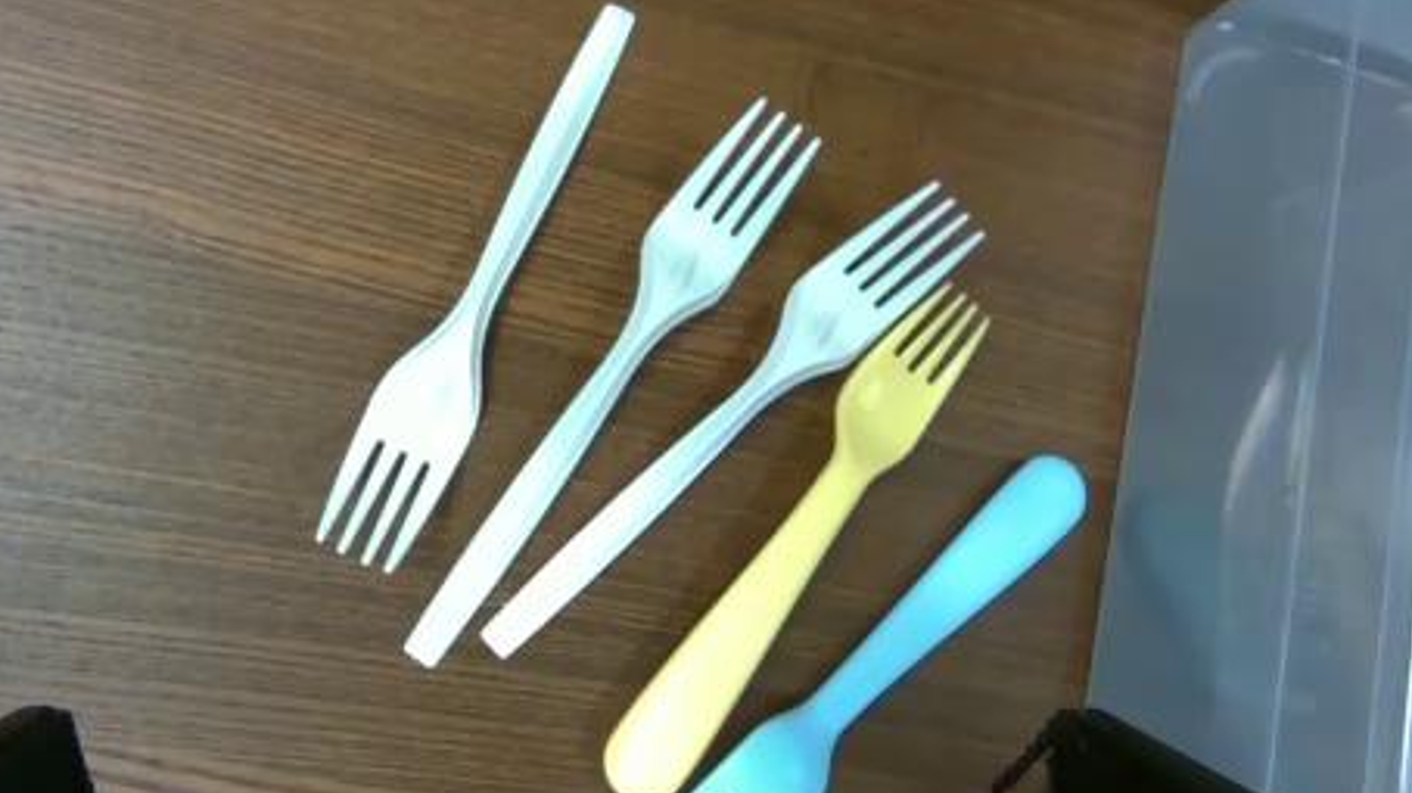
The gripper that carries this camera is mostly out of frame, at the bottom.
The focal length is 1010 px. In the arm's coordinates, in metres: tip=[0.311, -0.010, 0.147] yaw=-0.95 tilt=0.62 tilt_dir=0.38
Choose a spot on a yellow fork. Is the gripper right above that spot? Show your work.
Yellow fork: pixel (816, 524)
Spot straight below the gripper: (455, 629)
Gap right in the image: about 0.092 m
Gap up in the image: about 0.027 m
Image right, in the arm's axes = (cos(yaw), sin(yaw)) = (cos(-0.95), sin(-0.95)) = (0.582, -0.813)
Image up, in the arm's axes = (-sin(yaw), cos(yaw)) = (0.813, 0.582)
Move = gap right * image right + gap up * image up = 0.092 * (0.582, -0.813) + 0.027 * (0.813, 0.582) = (0.075, -0.059) m
New position = tip + move = (0.311, -0.010) + (0.075, -0.059) = (0.386, -0.069) m
Length of the move = sqrt(0.075^2 + (-0.059)^2) = 0.095 m
Lined up (within 0.02 m)? 0.095 >= 0.02, so no
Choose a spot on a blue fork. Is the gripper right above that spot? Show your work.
Blue fork: pixel (897, 651)
Spot straight below the gripper: (455, 629)
Gap right in the image: about 0.117 m
Gap up in the image: about -0.006 m
Image right, in the arm's axes = (cos(yaw), sin(yaw)) = (cos(-0.95), sin(-0.95)) = (0.582, -0.813)
Image up, in the arm's axes = (-sin(yaw), cos(yaw)) = (0.813, 0.582)
Move = gap right * image right + gap up * image up = 0.117 * (0.582, -0.813) + (-0.006) * (0.813, 0.582) = (0.063, -0.099) m
New position = tip + move = (0.311, -0.010) + (0.063, -0.099) = (0.374, -0.109) m
Length of the move = sqrt(0.063^2 + (-0.099)^2) = 0.117 m
Lined up (within 0.02 m)? 0.117 >= 0.02, so no
